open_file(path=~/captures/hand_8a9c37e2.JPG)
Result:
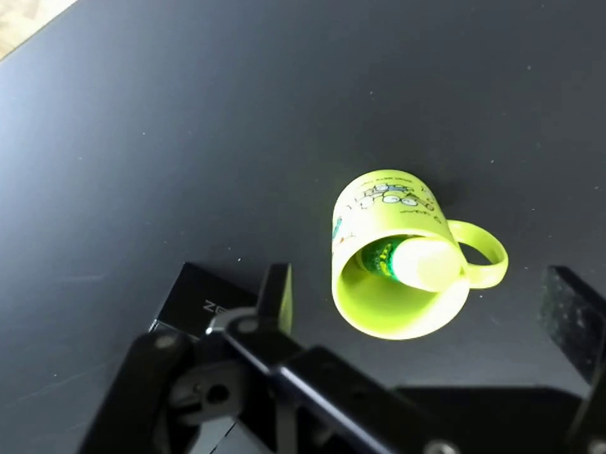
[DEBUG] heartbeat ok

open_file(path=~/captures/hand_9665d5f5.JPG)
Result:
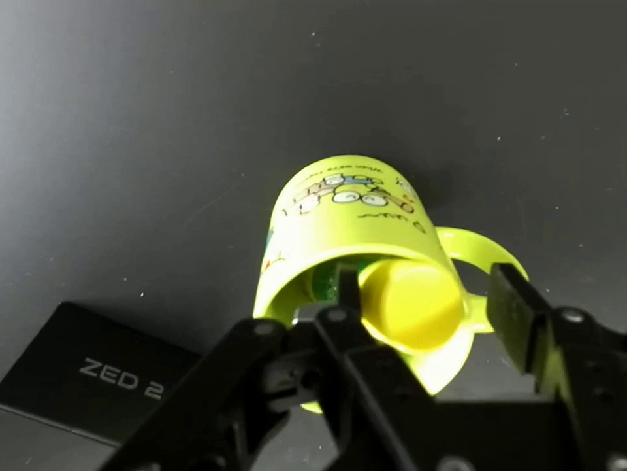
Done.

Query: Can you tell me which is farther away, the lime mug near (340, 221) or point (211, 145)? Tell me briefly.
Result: Farther: point (211, 145)
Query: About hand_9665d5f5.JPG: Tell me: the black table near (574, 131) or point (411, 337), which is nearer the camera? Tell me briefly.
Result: Pretty sure it's point (411, 337).
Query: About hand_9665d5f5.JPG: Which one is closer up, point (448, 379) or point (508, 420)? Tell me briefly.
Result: Point (508, 420) is closer.
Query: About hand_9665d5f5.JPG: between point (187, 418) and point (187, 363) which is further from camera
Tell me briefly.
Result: Point (187, 363) is the more distant one.
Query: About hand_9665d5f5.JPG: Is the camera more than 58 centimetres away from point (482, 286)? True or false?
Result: False
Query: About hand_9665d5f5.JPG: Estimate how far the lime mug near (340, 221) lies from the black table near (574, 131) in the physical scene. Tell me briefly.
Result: I get 15.0 centimetres.
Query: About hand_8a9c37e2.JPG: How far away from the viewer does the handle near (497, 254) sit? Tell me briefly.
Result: Approximately 31.4 centimetres.
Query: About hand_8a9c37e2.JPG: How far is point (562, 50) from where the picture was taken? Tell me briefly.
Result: About 30.4 centimetres.
